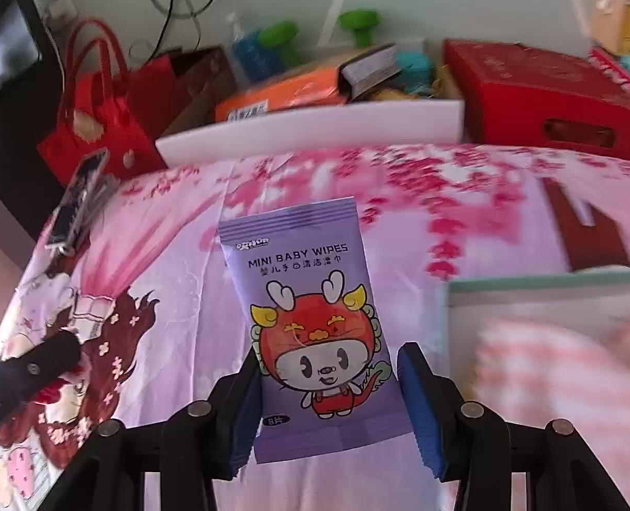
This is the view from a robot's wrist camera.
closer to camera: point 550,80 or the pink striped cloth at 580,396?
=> The pink striped cloth at 580,396.
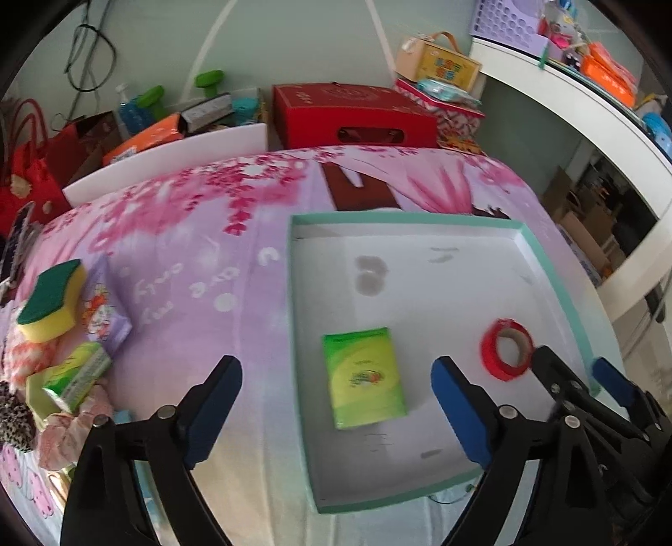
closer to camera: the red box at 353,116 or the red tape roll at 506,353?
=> The red tape roll.
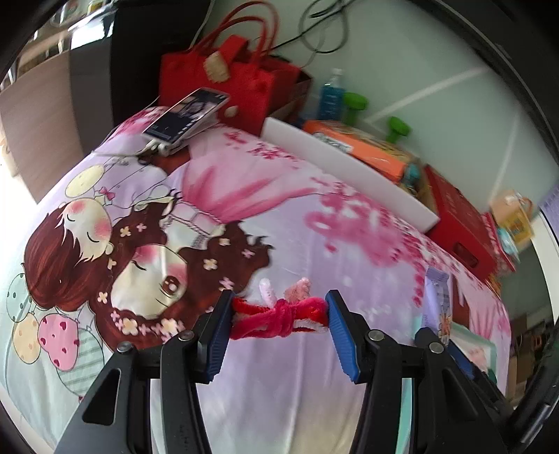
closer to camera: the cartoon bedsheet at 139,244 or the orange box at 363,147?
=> The cartoon bedsheet.
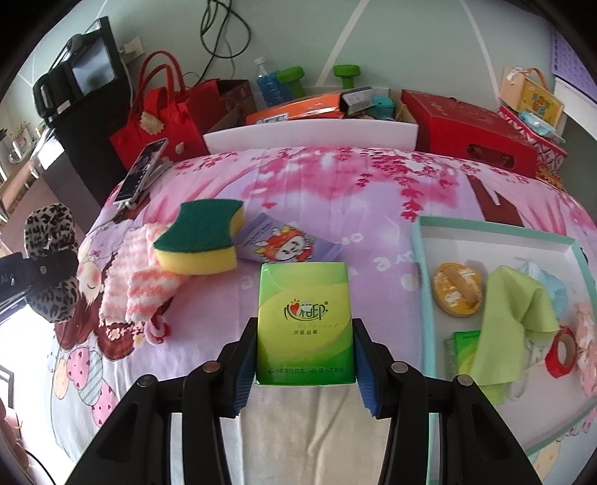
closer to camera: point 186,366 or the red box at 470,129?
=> Point 186,366.
